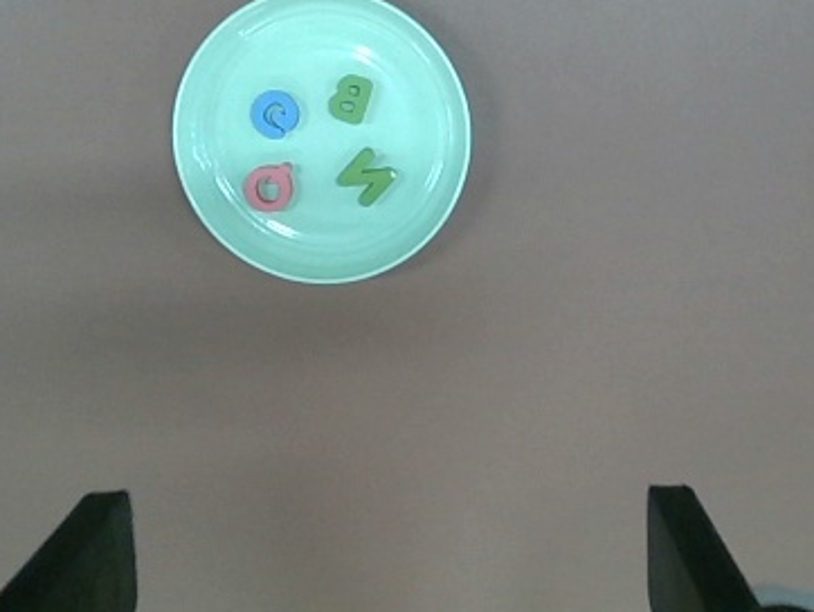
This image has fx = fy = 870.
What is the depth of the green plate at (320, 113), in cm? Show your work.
Real size ≈ 19.6 cm
Edge pixels: (174, 135), (468, 135)
Size in pixels = 468 − 174 = 294 px
Distance = focal length × real size / size in pixels = 870 × 19.6 / 294 = 58.0 cm
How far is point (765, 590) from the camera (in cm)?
65.3
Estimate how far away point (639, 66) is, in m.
0.592
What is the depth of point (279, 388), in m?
0.631
